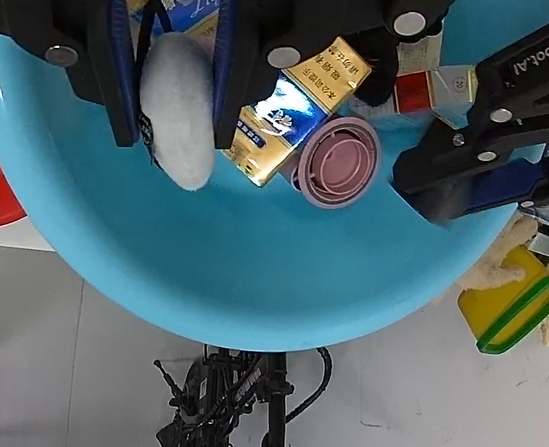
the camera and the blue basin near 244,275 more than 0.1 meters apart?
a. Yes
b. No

a

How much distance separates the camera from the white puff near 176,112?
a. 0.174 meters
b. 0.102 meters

b

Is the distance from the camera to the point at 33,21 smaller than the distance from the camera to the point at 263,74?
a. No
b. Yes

b

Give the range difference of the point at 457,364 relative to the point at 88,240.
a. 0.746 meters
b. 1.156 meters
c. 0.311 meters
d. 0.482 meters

a

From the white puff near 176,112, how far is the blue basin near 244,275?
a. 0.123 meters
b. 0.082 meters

a

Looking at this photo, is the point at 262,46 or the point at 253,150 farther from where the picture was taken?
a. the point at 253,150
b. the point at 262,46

a

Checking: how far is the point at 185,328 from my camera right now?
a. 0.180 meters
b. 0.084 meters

a

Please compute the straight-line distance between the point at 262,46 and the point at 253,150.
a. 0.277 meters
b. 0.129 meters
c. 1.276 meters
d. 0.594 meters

b

